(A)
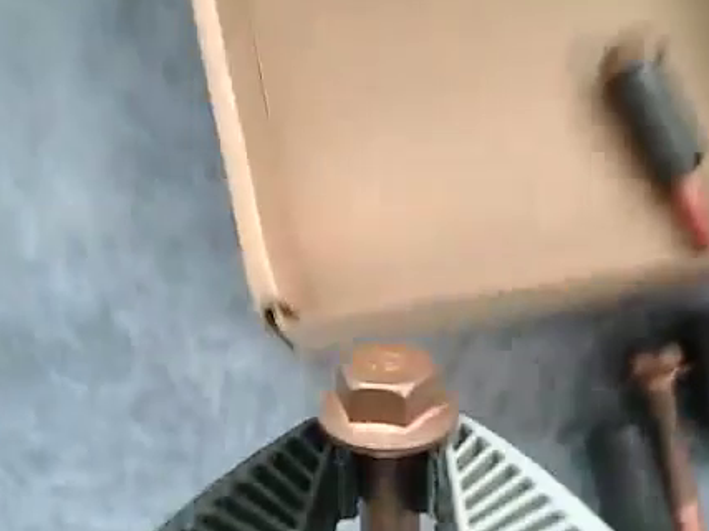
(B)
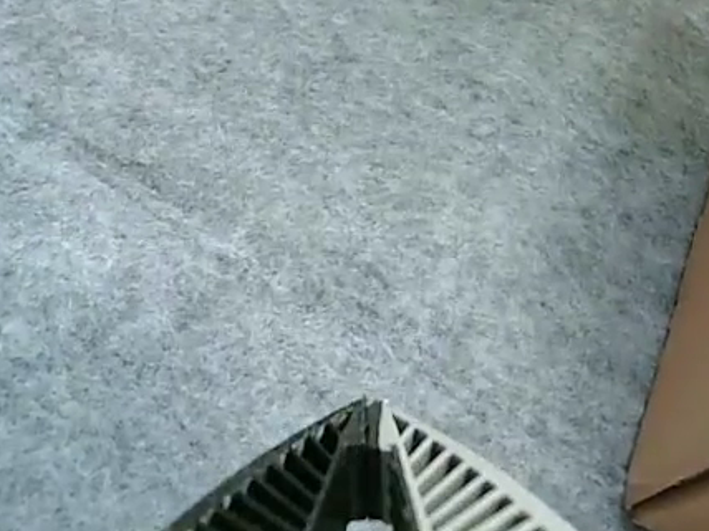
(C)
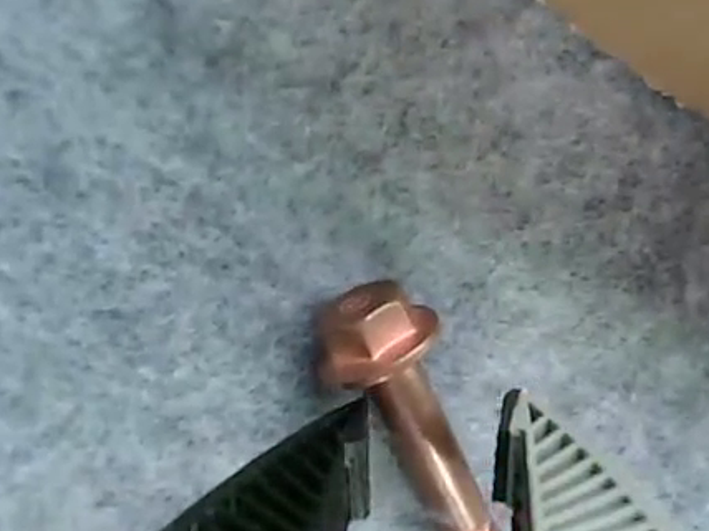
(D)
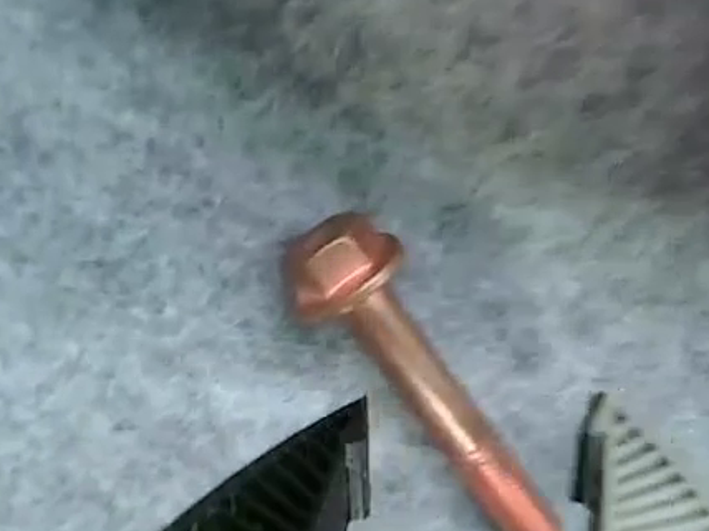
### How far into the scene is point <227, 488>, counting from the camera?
10.1 cm

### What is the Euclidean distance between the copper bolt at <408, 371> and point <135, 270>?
4.6 cm

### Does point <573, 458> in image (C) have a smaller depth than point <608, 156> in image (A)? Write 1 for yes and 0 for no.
1

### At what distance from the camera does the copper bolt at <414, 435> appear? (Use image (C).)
11.6 cm

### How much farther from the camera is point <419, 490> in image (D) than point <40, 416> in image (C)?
2.5 cm

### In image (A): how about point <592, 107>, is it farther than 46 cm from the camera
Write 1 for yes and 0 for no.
0

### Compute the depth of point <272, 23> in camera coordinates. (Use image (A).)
24.4 cm

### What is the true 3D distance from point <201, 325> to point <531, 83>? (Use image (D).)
6.4 cm

